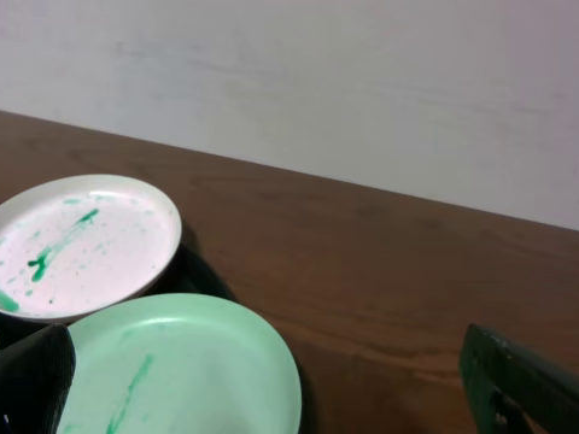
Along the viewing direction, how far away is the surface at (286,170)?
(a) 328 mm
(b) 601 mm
(b) 601 mm
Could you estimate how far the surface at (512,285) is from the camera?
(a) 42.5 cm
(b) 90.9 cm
(a) 42.5 cm
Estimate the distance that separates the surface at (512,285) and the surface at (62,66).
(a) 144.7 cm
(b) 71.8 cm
(b) 71.8 cm
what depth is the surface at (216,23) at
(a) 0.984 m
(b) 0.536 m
(b) 0.536 m
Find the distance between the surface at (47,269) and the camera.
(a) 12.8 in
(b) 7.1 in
(a) 12.8 in
